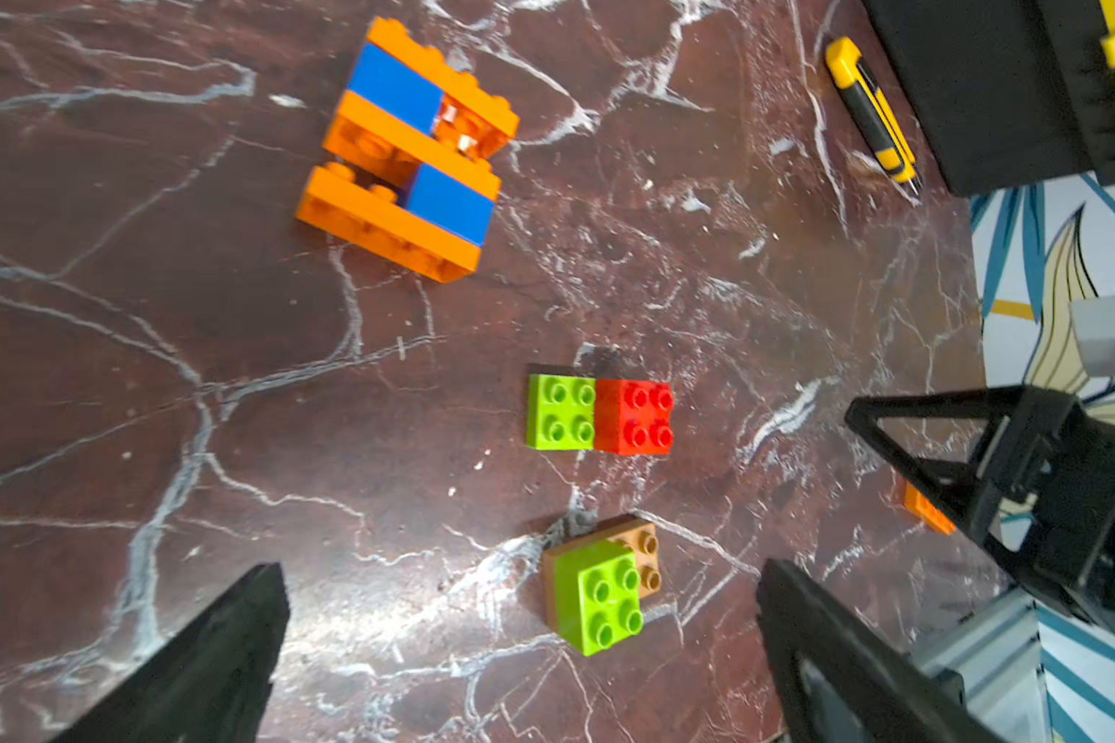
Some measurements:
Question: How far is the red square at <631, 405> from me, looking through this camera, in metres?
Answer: I'd say 0.222 metres.

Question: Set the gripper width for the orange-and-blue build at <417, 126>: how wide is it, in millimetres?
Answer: Approximately 64 millimetres.

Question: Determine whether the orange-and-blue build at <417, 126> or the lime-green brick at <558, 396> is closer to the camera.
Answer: The orange-and-blue build, by the look of it.

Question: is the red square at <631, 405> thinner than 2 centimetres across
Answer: No.

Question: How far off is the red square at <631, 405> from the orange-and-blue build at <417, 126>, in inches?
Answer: Around 5.6 inches.

